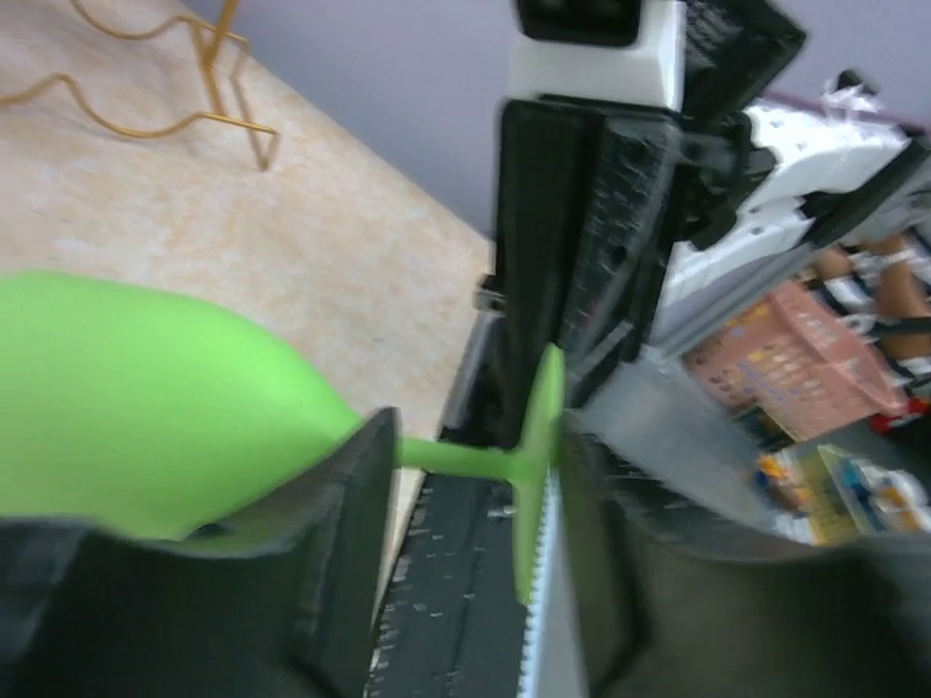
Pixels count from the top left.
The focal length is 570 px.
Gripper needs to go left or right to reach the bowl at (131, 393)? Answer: left
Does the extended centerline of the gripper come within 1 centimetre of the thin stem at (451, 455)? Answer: no
